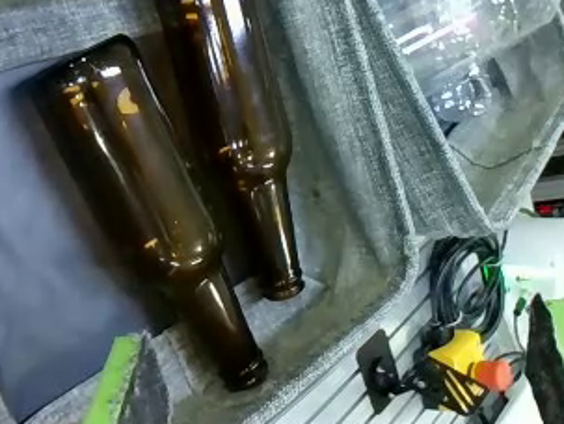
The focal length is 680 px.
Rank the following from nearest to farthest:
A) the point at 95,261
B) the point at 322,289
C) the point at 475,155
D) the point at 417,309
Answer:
the point at 95,261 < the point at 322,289 < the point at 475,155 < the point at 417,309

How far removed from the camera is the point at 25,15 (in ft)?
0.991

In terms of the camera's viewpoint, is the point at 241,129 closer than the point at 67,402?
No

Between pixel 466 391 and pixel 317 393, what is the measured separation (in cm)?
21.3

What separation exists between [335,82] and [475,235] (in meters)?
0.142

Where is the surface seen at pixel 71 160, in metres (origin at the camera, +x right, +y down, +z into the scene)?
(-0.099, -0.023, 0.309)

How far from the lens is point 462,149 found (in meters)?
0.561

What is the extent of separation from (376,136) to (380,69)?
5.2 cm

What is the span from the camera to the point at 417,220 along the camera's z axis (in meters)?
0.442

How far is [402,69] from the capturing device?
0.413m

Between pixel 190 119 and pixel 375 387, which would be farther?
pixel 375 387

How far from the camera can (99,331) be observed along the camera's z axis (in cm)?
33.4

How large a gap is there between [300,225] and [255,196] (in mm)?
67

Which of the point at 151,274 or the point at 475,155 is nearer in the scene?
the point at 151,274

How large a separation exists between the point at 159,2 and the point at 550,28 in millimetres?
434

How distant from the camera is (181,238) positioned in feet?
1.073

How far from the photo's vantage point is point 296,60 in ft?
1.313

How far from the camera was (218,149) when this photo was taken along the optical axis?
363 millimetres

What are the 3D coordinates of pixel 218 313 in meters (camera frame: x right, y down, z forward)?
(-0.033, 0.053, 0.347)

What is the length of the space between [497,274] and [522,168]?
1.411ft

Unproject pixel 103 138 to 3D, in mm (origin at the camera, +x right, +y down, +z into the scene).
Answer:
(-82, -33, 301)

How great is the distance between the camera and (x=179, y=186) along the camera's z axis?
326mm

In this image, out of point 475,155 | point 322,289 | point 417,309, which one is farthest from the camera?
point 417,309
